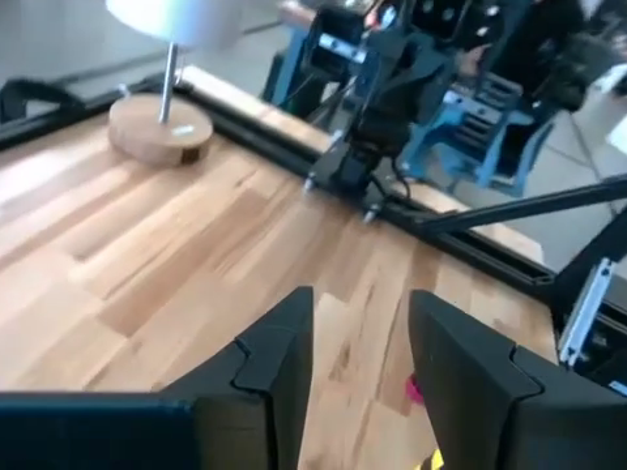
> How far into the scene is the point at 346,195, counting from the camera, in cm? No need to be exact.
About 65 centimeters.
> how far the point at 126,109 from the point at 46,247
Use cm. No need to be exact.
The distance is about 25 centimeters.
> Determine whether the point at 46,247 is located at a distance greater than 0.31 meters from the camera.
Yep
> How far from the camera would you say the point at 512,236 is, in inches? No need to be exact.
About 29 inches.
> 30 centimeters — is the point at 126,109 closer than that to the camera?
Nope
